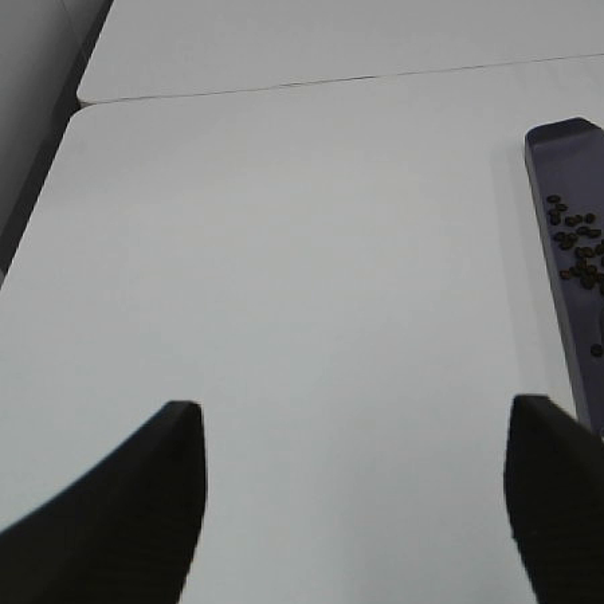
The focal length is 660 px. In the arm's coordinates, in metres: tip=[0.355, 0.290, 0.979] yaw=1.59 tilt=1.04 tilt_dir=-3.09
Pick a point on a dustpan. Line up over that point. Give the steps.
Dustpan: at (603, 235)
Going straight down, the gripper lands: below the picture
Error right in the picture ~ 0.171 m
Error up in the picture ~ 0.261 m
Picture right, in the arm's axes = (cos(yaw), sin(yaw)) = (cos(1.59), sin(1.59)) = (-0.019, 1.000)
Picture up, in the arm's axes = (-sin(yaw), cos(yaw)) = (-1.000, -0.019)
Move = error right * picture right + error up * picture up = 0.171 * (-0.019, 1.000) + 0.261 * (-1.000, -0.019) = (-0.264, 0.166) m
Target = tip + move = (0.355, 0.290) + (-0.264, 0.166) = (0.091, 0.456) m
Distance to move = sqrt((-0.264)**2 + 0.166**2) = 0.312 m
Lined up before the move (within 0.02 m)? 0.312 >= 0.02, so no
